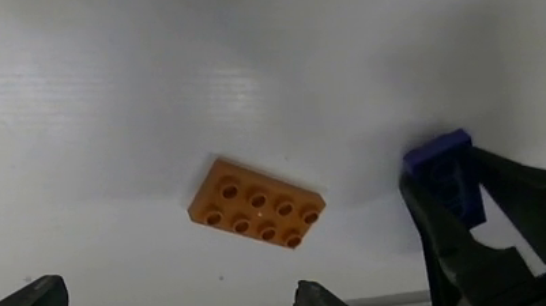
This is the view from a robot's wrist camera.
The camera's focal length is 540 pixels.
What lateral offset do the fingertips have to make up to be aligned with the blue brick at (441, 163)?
Lining my fingers up with the blue brick at (441, 163) takes a sideways move of 12.7 centimeters to the right.
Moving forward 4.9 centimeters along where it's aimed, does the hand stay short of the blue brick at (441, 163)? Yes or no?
yes
